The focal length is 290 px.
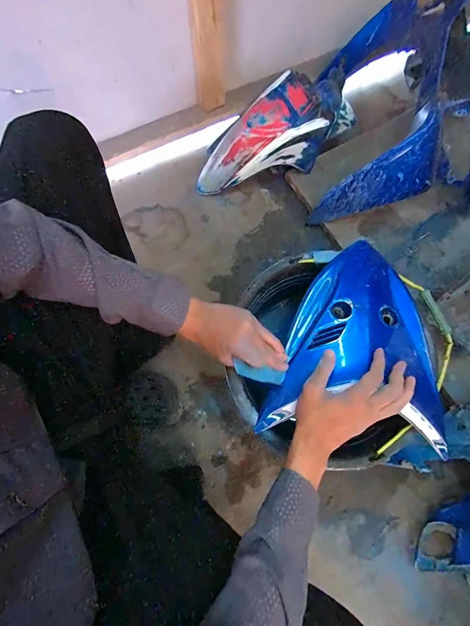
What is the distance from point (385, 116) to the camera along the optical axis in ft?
3.320

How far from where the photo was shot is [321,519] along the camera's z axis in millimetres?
630

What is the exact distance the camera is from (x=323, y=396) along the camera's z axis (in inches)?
15.03

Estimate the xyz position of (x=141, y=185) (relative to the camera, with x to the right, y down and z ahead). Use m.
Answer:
(-0.252, -0.344, 0.797)

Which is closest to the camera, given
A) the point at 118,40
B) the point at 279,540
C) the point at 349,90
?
the point at 279,540

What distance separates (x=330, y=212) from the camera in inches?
28.10

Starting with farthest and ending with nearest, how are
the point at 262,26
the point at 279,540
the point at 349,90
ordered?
1. the point at 349,90
2. the point at 262,26
3. the point at 279,540

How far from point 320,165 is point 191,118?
0.360 m

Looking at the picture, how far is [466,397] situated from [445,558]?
311 mm

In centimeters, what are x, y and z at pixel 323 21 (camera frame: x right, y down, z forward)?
(23.1, -76.0, 76.9)

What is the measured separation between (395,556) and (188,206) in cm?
92.0

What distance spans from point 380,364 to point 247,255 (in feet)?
1.515

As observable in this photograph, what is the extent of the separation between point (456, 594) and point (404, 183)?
2.736ft

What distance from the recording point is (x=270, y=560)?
30.0 centimetres

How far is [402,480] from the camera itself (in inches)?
24.53

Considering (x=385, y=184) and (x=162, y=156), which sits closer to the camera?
(x=385, y=184)

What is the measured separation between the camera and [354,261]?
47.3cm

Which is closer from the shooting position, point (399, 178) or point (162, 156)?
point (399, 178)

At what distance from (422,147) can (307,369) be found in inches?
19.70

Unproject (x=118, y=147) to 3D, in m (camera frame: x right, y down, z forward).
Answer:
(-0.282, -0.402, 0.719)

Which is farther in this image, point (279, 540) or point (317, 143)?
point (317, 143)

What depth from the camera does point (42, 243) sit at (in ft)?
1.020

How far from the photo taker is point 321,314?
452mm
